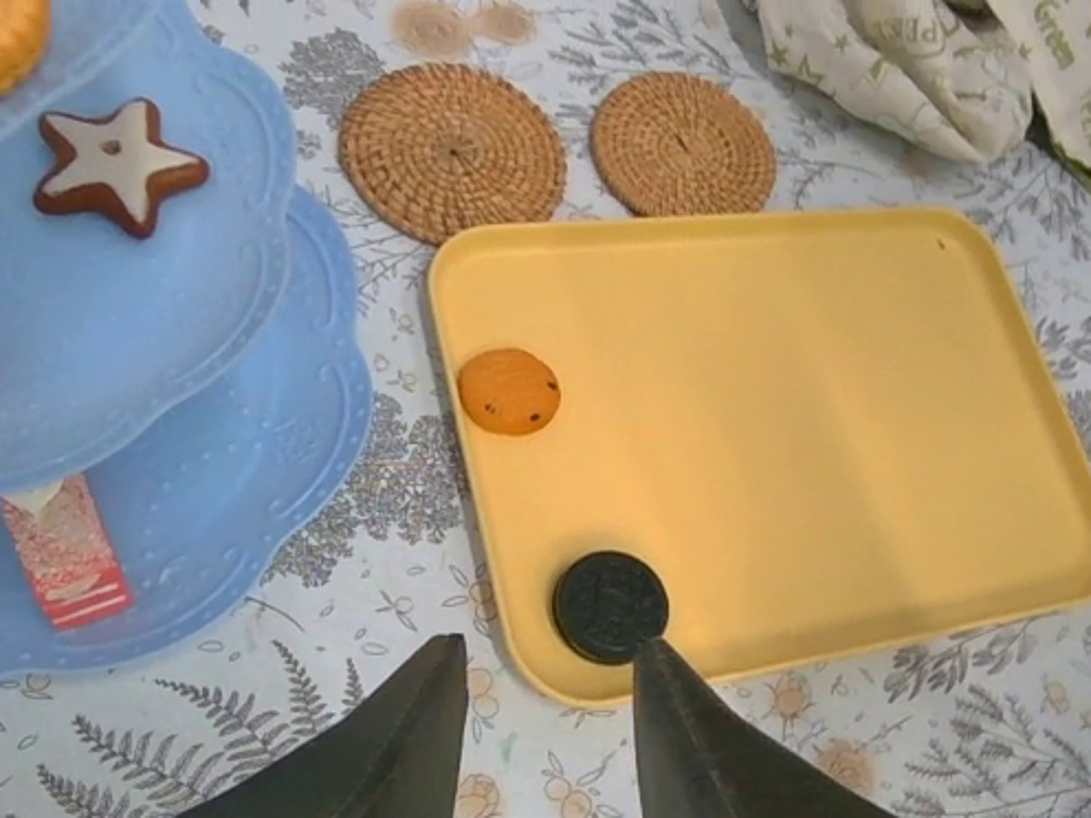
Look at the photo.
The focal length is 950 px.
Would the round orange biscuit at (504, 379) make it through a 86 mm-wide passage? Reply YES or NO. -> YES
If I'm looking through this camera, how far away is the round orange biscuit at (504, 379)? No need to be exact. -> Approx. 407 mm
